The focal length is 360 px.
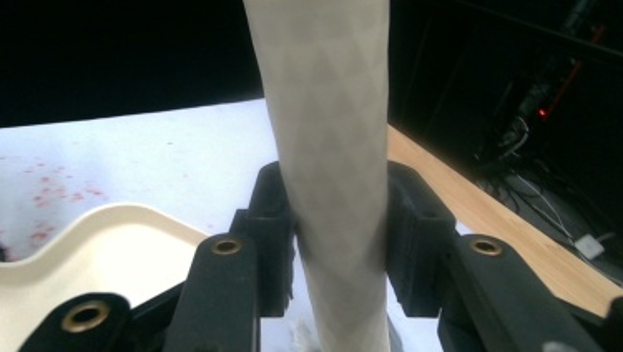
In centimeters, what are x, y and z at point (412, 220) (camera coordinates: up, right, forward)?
(-0.9, 2.1, 7.6)

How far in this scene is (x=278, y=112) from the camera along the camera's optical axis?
0.237 feet

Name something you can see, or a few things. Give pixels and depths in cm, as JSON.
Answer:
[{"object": "brush", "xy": [331, 148], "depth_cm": 7.1}]

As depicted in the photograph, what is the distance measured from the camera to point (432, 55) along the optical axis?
122.7 centimetres

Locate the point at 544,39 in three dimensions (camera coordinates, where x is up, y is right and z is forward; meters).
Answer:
(0.328, 0.557, 0.873)

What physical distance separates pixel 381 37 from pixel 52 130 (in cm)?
38.2

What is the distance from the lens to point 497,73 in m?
1.261

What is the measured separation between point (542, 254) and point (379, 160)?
340mm

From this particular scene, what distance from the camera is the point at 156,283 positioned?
0.224 m

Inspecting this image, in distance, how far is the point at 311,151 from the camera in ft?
0.239

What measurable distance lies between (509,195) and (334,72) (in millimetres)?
1803

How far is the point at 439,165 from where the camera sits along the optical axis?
44.5 centimetres

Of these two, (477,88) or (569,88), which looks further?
(569,88)

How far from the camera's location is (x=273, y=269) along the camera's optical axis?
0.078 meters

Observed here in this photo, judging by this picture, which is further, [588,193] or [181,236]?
[588,193]

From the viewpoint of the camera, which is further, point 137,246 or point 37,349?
point 137,246

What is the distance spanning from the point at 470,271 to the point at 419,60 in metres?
1.321

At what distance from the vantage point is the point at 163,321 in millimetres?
66
